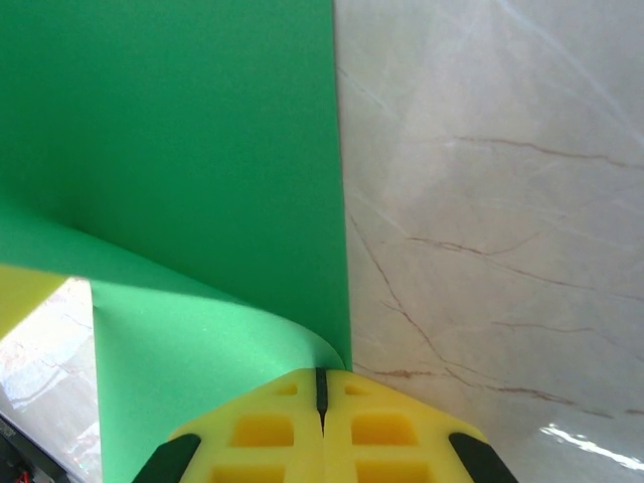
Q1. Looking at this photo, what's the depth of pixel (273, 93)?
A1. 2.5 in

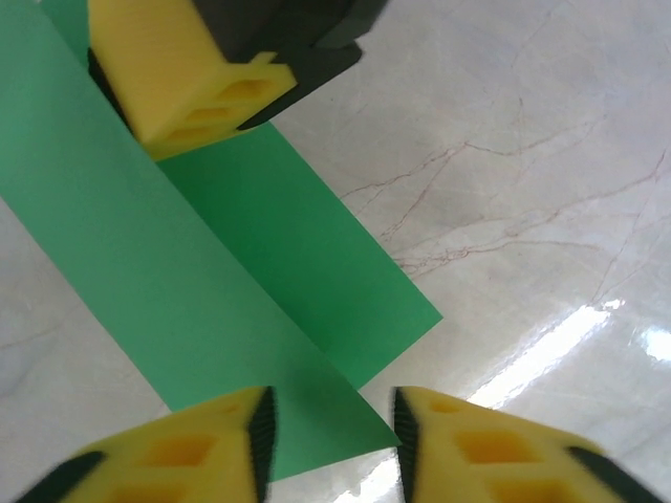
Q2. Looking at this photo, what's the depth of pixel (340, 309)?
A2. 5.7 in

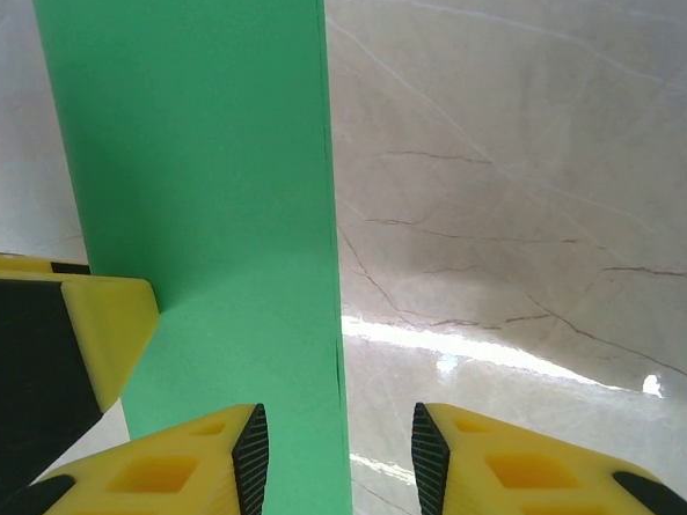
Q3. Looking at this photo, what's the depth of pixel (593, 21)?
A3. 3.2 in

